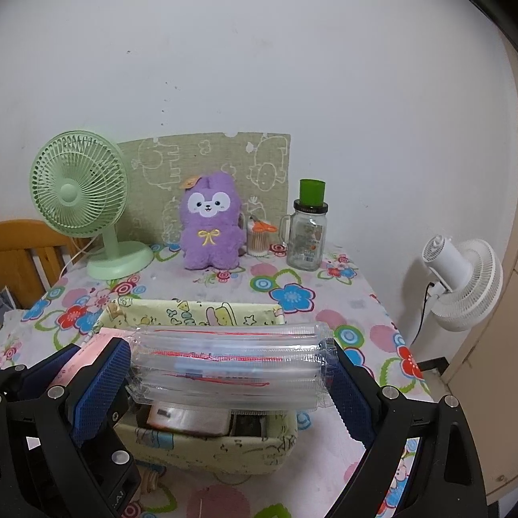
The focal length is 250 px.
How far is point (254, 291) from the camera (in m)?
0.450
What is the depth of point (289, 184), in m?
0.555
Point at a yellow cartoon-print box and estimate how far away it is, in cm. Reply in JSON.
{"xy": [245, 456], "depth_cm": 13.3}
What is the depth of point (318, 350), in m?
0.096
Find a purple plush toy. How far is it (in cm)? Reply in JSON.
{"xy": [212, 238], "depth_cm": 49.6}
